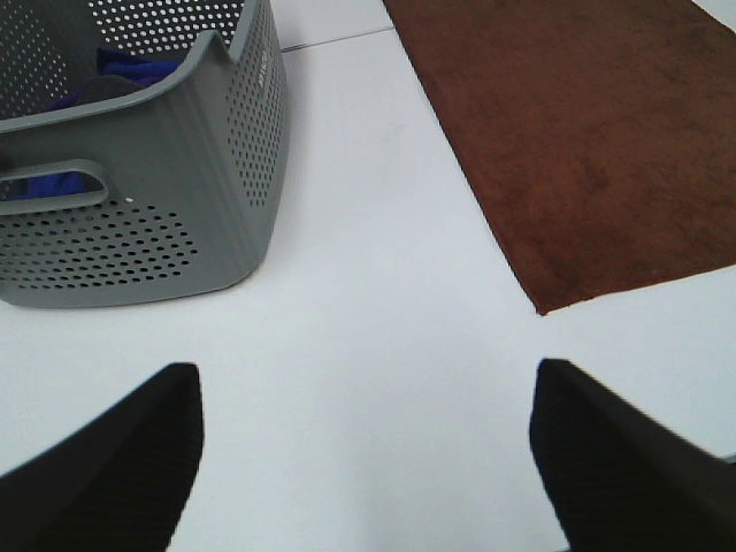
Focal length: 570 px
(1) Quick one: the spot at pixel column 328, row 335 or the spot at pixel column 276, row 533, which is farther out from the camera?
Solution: The spot at pixel column 328, row 335.
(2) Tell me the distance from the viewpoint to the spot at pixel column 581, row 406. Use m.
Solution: Approx. 0.098 m.
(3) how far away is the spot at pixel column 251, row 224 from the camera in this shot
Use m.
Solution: Approx. 0.439 m.
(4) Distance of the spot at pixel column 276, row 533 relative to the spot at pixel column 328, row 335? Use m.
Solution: Approx. 0.136 m.
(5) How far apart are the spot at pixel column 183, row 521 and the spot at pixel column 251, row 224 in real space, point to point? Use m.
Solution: Approx. 0.207 m.
